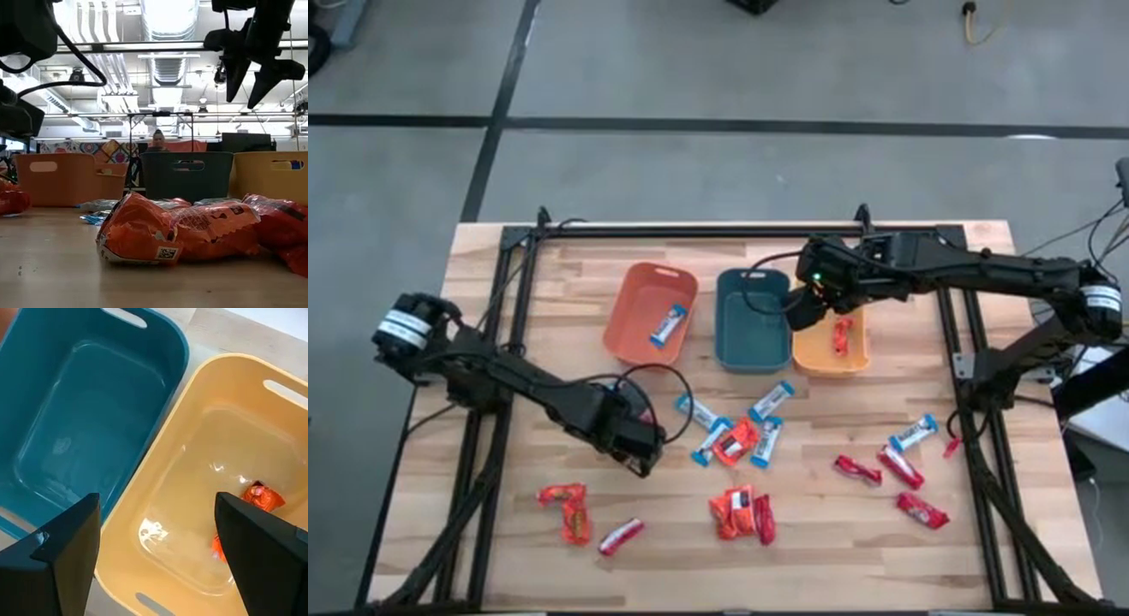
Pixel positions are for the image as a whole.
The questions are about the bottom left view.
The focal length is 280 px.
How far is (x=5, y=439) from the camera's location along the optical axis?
26.6cm

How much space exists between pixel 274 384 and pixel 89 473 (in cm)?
18.8

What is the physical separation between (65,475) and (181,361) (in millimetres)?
163

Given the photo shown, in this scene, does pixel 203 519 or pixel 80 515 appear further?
pixel 203 519

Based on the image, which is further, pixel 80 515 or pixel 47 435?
pixel 47 435

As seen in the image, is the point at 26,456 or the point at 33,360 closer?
the point at 33,360

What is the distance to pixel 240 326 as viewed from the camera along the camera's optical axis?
283mm

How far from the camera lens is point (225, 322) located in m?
0.284

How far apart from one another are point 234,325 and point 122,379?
12.5 centimetres

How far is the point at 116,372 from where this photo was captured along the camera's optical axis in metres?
0.287

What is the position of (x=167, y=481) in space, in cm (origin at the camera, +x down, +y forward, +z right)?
(2.0, 27.5, 1.3)

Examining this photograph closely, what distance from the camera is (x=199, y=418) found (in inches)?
10.82

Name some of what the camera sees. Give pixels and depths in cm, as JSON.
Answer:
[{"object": "yellow-orange bin", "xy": [294, 444], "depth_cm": 26.3}]

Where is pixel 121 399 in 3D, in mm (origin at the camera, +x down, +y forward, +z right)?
(-65, 286, -34)

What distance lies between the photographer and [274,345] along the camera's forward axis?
0.279 m

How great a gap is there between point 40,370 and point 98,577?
0.653 ft

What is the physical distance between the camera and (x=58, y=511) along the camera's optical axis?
0.911ft

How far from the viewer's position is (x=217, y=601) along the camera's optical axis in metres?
0.260
